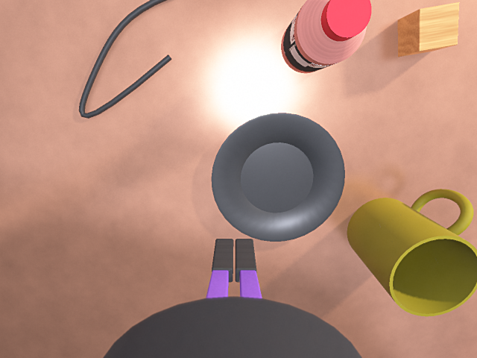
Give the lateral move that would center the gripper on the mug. 8.5 inches right
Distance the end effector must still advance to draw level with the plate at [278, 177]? 6.7 inches
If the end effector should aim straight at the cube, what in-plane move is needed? 7.1 inches right, then 5.5 inches up
